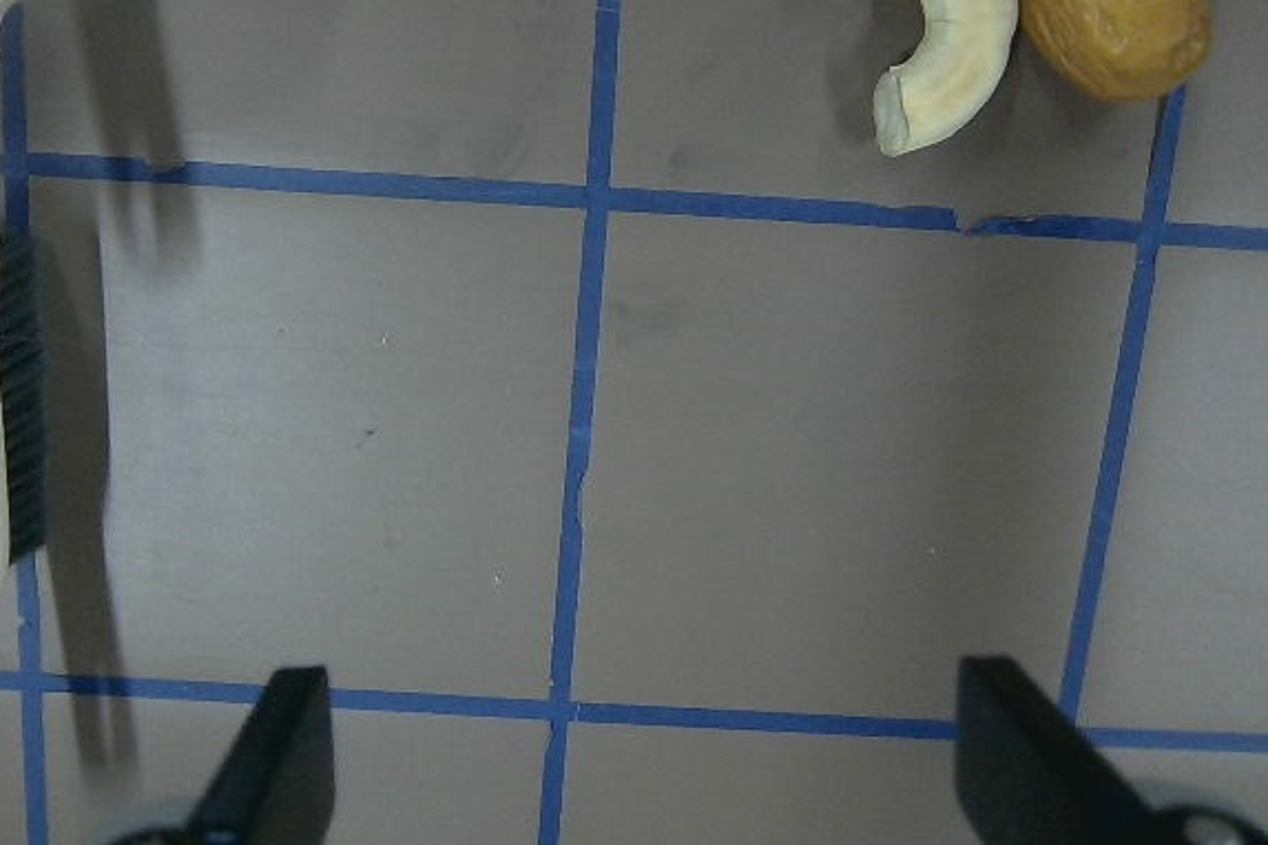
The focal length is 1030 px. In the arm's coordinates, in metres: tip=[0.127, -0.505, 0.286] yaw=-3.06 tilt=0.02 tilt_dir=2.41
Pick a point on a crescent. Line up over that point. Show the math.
Crescent: pixel (941, 7)
Going straight down, the gripper lands at: (588, 371)
Offset right in the picture ≈ 0.139 m
Offset up in the picture ≈ 0.145 m
Picture right, in the arm's axes = (cos(yaw), sin(yaw)) = (cos(-3.06), sin(-3.06)) = (-0.997, -0.082)
Picture up, in the arm's axes = (-sin(yaw), cos(yaw)) = (0.082, -0.997)
Move = offset right × picture right + offset up × picture up = 0.139 × (-0.997, -0.082) + 0.145 × (0.082, -0.997) = (-0.127, -0.156) m
New position = tip + move = (0.127, -0.505) + (-0.127, -0.156) = (0.000, -0.661) m
Length of the move = √((-0.127)² + (-0.156)²) = 0.201 m
Already lined up (within 0.02 m)? 0.201 ≥ 0.02, so no
